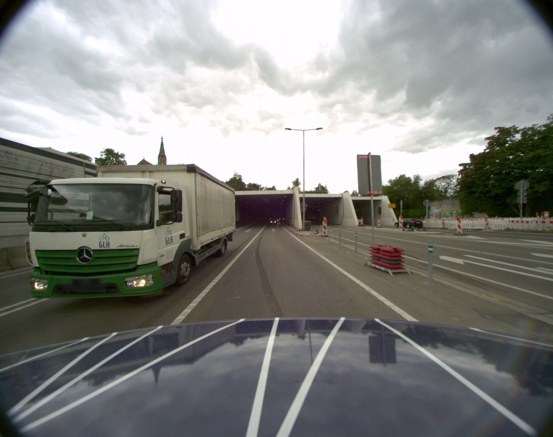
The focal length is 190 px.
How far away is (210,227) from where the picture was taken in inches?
247

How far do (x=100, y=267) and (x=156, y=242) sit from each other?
1160mm

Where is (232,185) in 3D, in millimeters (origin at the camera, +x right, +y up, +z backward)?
(-16233, 12665, -69814)

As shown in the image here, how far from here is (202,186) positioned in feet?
18.7

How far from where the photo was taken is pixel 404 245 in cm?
1096

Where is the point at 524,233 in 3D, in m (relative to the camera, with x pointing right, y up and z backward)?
(21.33, -1.14, -16.77)

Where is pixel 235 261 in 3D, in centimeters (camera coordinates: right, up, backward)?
(-170, -164, -780)

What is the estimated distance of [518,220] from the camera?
61.9 feet

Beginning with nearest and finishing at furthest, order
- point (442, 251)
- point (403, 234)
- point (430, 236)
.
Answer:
point (442, 251)
point (430, 236)
point (403, 234)

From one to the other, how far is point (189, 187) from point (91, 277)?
8.81ft

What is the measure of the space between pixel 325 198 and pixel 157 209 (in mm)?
37982

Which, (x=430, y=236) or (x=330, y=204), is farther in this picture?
(x=330, y=204)

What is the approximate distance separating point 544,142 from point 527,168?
11.2 ft

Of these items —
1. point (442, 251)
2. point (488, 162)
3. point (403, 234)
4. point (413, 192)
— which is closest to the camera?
point (442, 251)

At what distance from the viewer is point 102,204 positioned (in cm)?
485

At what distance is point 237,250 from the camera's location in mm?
10412

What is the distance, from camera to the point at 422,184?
47600 millimetres

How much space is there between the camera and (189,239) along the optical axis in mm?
5194

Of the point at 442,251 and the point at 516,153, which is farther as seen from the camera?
the point at 516,153

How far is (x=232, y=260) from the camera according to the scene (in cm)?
810

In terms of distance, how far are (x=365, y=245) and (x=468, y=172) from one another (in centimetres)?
2358

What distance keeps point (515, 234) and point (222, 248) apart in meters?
24.6

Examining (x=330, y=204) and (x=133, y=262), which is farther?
(x=330, y=204)
